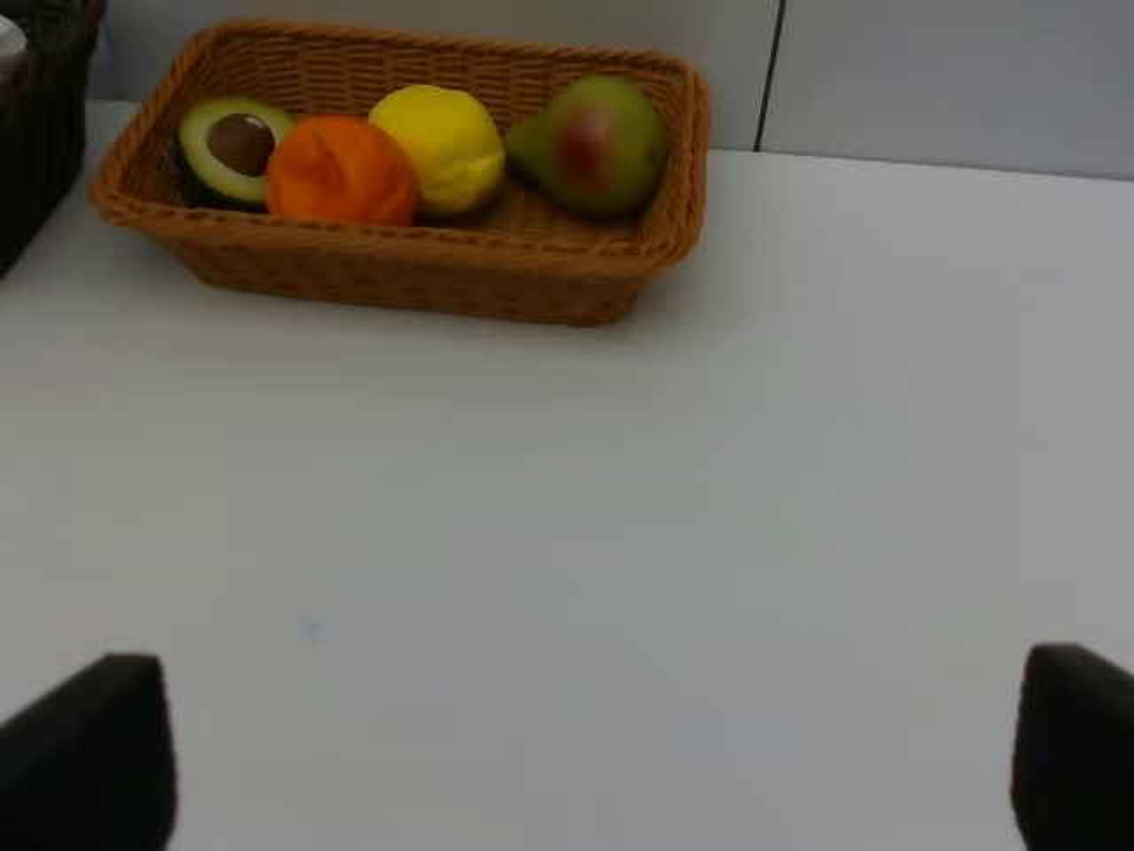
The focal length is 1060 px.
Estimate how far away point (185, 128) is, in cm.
54.4
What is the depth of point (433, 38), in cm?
60.4
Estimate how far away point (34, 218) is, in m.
0.570
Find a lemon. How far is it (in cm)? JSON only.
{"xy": [443, 128], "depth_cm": 54.8}
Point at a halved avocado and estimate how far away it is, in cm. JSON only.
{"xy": [231, 137], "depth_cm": 53.9}
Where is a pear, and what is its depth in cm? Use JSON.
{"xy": [596, 146], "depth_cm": 54.2}
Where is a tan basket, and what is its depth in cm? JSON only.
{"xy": [525, 261], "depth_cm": 47.2}
